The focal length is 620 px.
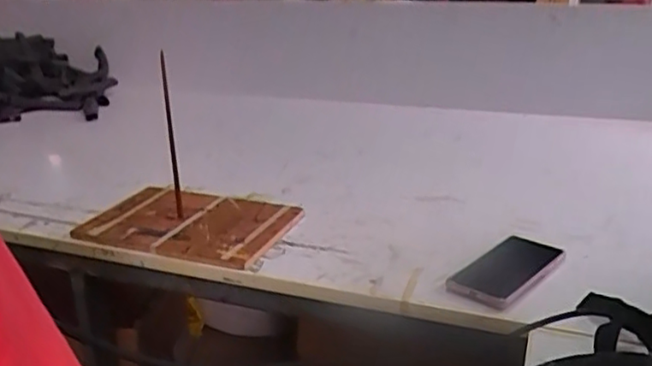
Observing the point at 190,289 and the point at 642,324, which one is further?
the point at 190,289

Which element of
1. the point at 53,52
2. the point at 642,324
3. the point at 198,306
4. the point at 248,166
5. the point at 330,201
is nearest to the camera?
the point at 642,324

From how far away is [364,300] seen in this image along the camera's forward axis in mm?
731

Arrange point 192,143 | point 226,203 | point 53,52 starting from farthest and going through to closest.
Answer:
1. point 53,52
2. point 192,143
3. point 226,203

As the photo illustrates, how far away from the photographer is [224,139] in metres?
1.282

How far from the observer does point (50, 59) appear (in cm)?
187.1

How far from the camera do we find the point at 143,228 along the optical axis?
878 mm

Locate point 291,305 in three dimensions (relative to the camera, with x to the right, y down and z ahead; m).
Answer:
(-0.044, 0.156, 0.789)

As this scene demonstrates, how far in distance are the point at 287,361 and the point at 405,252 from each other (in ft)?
2.790

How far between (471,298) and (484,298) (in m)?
0.016

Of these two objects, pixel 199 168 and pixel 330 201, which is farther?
pixel 199 168

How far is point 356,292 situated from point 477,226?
32.4cm

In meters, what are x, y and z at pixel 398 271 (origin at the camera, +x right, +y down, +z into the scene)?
(0.086, 0.106, 0.740)

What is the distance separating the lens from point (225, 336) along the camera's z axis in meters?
1.656

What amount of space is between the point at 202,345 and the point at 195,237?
2.961ft

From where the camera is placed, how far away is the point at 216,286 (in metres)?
0.807

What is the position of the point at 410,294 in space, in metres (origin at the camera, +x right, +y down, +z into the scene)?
(0.096, 0.127, 0.708)

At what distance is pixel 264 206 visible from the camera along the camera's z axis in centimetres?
94.2

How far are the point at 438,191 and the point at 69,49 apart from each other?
1.395m

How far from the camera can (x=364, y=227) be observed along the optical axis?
89.8 cm

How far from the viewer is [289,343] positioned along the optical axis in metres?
1.551

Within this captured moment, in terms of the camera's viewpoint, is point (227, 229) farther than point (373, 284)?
Yes

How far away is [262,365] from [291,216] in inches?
31.72
